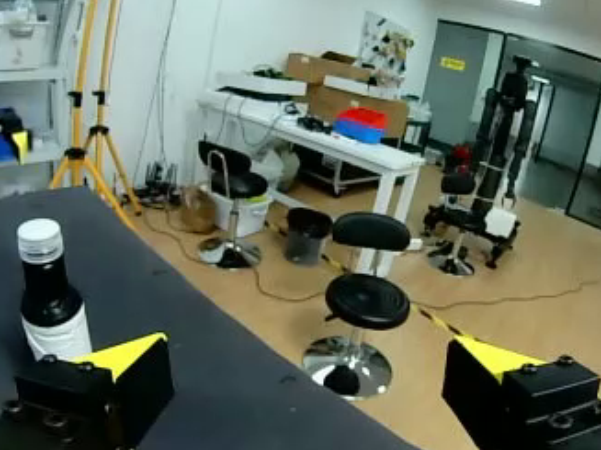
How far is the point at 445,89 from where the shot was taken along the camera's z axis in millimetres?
4982

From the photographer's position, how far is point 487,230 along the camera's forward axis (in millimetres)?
2544

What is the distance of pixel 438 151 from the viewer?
17.034 ft

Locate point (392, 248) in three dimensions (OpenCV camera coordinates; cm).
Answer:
(35.8, 9.4, 148.2)

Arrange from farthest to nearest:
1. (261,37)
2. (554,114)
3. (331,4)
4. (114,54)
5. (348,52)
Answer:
1. (554,114)
2. (348,52)
3. (331,4)
4. (261,37)
5. (114,54)

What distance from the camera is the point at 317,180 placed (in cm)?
346.4

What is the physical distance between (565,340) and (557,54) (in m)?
4.04

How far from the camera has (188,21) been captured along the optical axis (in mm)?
2352

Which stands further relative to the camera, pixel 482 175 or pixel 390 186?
pixel 482 175

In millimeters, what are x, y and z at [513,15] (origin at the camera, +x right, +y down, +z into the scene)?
(2817, -2781, 4027)

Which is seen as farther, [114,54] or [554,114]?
[554,114]

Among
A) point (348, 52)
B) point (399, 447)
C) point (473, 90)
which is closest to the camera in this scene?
point (399, 447)

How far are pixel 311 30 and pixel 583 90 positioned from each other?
3566 mm

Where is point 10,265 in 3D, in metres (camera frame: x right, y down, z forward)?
(-0.480, 0.069, 0.506)

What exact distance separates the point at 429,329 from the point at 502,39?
4417 mm

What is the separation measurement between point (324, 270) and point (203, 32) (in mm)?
1869

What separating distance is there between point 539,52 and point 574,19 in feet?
2.86

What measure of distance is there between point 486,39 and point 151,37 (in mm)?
4369

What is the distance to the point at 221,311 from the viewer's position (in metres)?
0.54

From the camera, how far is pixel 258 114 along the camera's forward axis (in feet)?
7.12

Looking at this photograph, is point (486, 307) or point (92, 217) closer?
point (92, 217)

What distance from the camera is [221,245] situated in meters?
2.21

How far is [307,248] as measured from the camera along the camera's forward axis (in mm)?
2178
